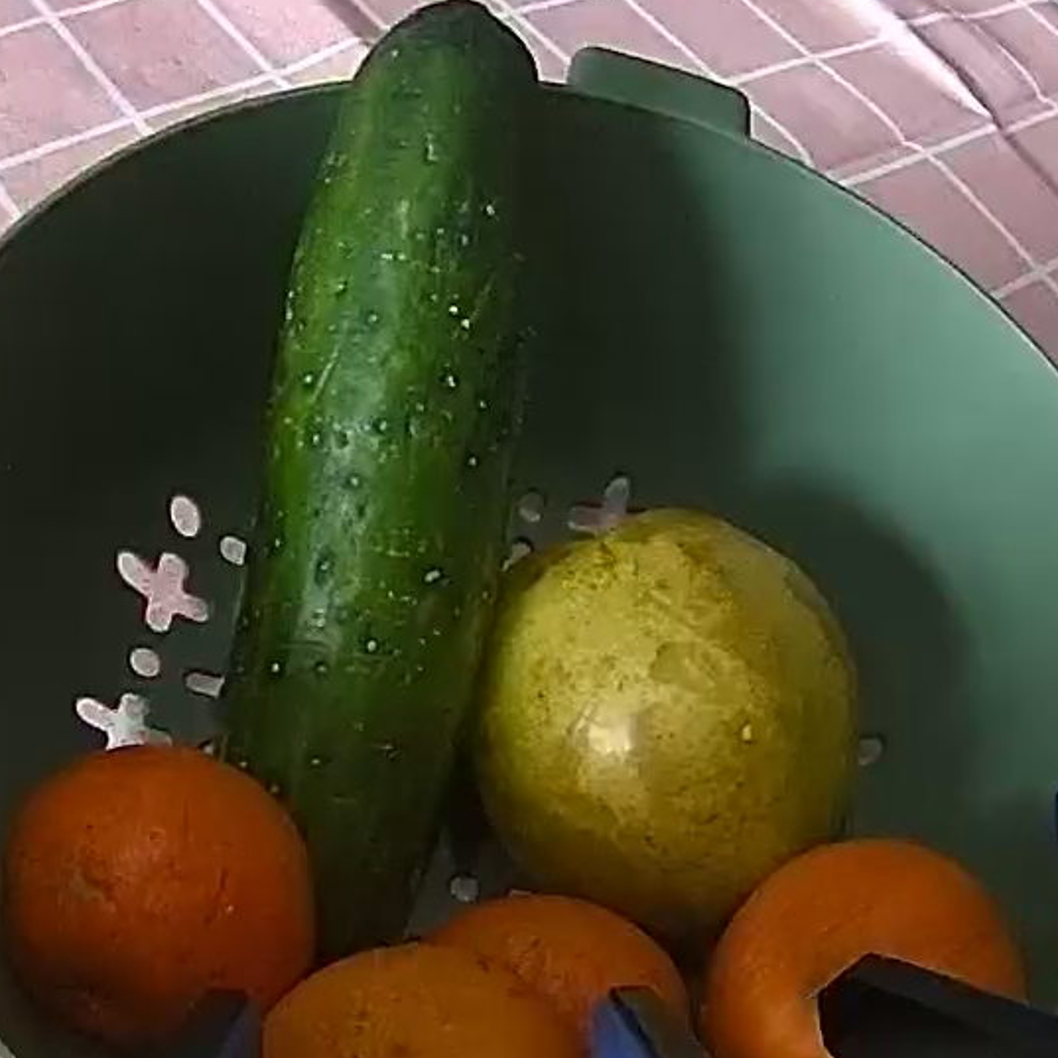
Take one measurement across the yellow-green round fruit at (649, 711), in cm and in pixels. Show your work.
Actual span ≈ 6.1 cm
Opposite edges: (494, 639), (851, 805)
Apparent span = √((851 - 494)² + (805 - 639)²) = 394 px
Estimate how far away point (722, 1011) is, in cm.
19.4
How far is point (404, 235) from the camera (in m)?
0.200
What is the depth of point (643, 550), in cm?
21.9
